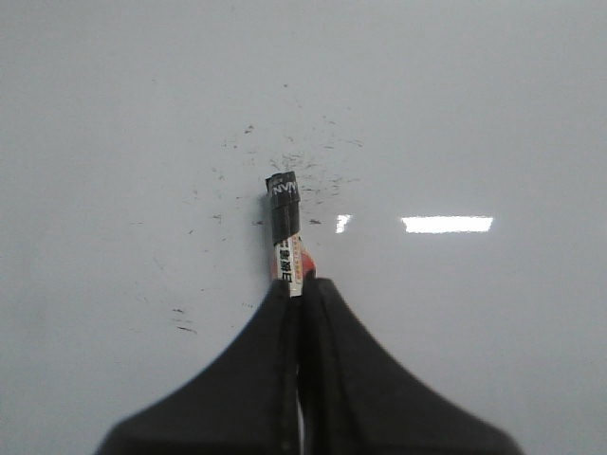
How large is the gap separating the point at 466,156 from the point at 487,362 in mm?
141

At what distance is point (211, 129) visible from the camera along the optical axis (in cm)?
33.5

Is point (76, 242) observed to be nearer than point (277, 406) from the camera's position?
No

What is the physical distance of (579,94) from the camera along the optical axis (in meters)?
0.33

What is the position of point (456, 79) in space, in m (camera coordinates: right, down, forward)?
(0.109, -0.091, 0.336)

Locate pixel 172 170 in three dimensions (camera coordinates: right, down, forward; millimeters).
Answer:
(-95, -26, 333)

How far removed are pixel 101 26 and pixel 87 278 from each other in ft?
0.61

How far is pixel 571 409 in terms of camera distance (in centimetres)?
30.8

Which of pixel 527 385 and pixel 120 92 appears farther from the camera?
pixel 120 92

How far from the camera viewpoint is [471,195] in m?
0.33

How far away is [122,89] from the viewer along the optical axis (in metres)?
0.34

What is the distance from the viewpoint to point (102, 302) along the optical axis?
0.33 m

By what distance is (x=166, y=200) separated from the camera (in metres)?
0.33

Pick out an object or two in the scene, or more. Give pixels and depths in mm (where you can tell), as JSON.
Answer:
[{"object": "whiteboard", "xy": [474, 114], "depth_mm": 333}, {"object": "marker", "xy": [286, 238]}]

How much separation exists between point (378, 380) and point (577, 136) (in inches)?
12.70

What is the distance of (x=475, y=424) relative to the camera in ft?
0.21

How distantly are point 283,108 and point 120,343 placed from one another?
200 millimetres

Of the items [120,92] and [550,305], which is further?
[120,92]
